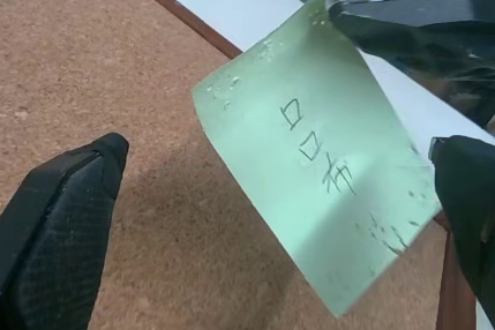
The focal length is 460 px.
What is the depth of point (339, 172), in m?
0.12
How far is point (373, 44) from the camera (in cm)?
10.9
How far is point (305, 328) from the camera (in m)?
0.16
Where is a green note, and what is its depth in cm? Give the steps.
Pixel: (301, 122)
Edges: (252, 47), (395, 258)
Size in the image = √((395 - 252)² + (258 - 47)²) = 255 px
Physical size ≈ 6.9 cm
Distance from the camera = focal length × physical size / size in the image = 460 × 6.9 / 255 = 12.4 cm
